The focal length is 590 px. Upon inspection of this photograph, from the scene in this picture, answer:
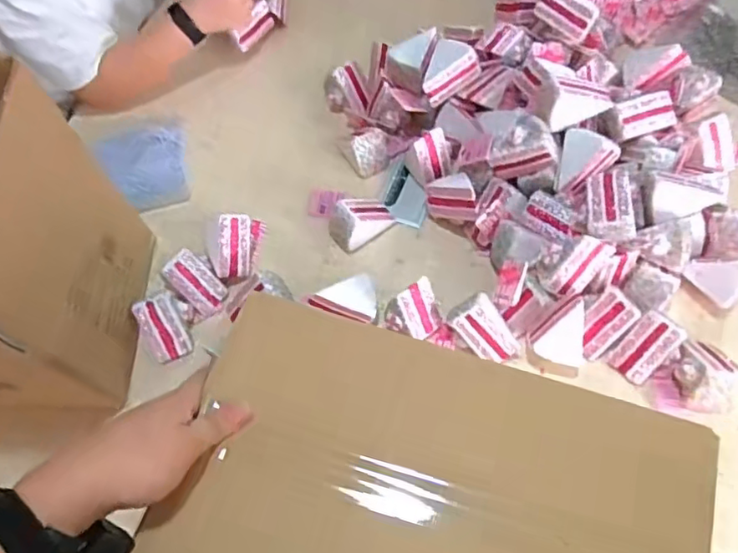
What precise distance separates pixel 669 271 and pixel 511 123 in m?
0.288

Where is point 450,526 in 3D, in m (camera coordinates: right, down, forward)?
(0.066, 0.203, 0.479)

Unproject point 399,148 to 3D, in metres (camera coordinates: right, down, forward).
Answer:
(0.048, -0.204, 0.937)

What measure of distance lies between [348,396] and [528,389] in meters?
0.156

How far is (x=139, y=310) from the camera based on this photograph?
0.769m

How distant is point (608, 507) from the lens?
46.6 cm

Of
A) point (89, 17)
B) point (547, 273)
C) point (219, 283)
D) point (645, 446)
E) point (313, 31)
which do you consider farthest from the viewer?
point (313, 31)

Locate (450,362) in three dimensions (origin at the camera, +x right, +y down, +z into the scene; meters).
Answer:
(0.070, 0.074, 0.511)

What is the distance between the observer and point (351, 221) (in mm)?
829

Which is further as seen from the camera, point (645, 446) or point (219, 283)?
point (219, 283)

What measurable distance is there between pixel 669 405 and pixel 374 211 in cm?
47.3

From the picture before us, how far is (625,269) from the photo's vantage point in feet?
2.550

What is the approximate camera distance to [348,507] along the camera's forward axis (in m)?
0.467

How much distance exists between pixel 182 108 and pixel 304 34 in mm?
324

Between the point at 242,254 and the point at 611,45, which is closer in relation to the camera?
the point at 242,254

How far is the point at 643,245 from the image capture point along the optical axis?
0.765m

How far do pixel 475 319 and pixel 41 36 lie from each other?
2.496 feet

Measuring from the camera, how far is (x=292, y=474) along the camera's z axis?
18.08 inches

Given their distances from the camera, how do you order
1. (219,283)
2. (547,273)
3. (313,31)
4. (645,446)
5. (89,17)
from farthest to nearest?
(313,31)
(89,17)
(219,283)
(547,273)
(645,446)

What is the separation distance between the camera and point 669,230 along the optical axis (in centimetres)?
75.5

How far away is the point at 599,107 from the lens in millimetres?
793

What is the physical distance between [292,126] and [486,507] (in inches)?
28.39

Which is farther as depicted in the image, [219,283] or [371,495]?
[219,283]
